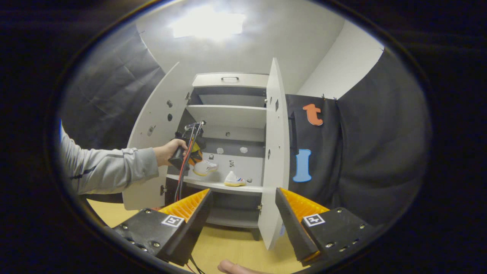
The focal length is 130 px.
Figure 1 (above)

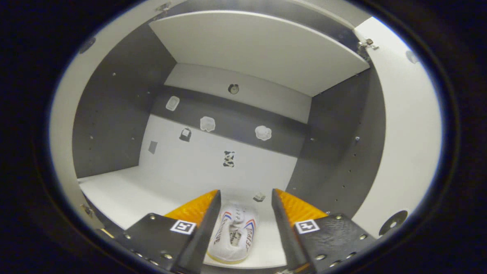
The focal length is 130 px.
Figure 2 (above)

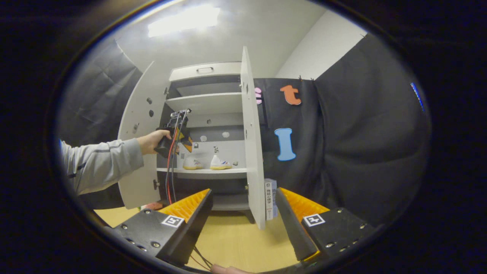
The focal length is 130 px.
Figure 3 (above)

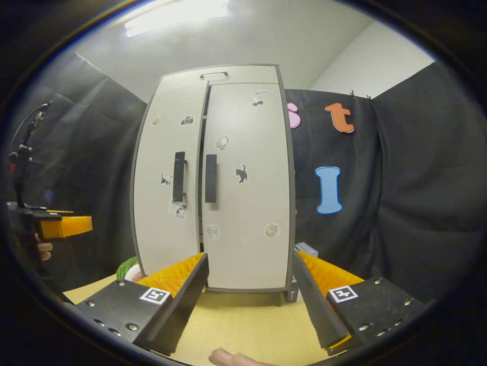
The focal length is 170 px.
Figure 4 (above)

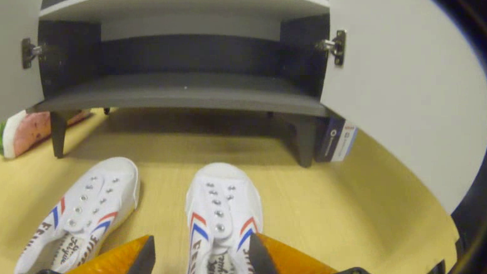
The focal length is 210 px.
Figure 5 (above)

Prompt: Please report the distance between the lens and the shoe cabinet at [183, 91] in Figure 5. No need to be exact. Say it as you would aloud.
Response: Ten inches

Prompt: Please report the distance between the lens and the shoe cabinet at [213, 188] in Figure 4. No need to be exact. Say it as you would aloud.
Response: Seventeen inches

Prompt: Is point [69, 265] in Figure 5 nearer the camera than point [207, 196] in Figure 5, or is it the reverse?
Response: Point [69, 265] in Figure 5

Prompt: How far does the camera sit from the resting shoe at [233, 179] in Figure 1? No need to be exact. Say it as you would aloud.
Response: Twenty inches

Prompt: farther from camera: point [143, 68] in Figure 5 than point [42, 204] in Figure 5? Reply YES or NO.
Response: YES

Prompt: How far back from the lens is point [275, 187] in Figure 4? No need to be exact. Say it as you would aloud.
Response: Seventeen inches

